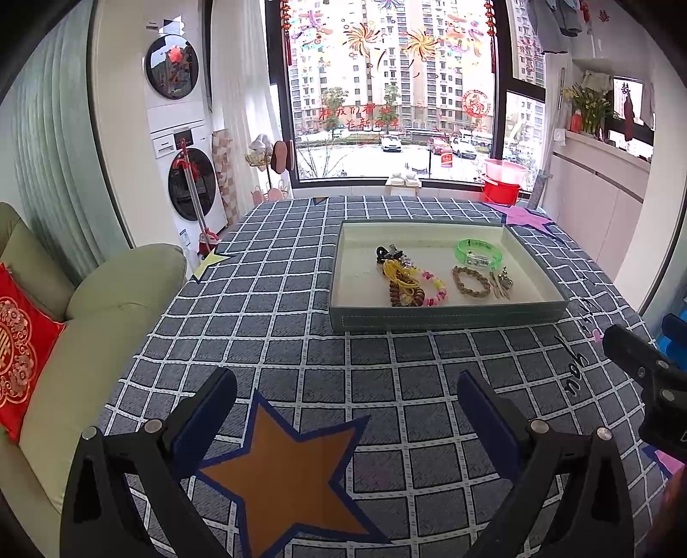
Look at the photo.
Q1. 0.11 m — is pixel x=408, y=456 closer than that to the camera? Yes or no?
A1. no

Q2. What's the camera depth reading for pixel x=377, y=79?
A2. 1.54 m

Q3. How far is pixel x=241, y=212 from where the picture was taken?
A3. 1.94 m

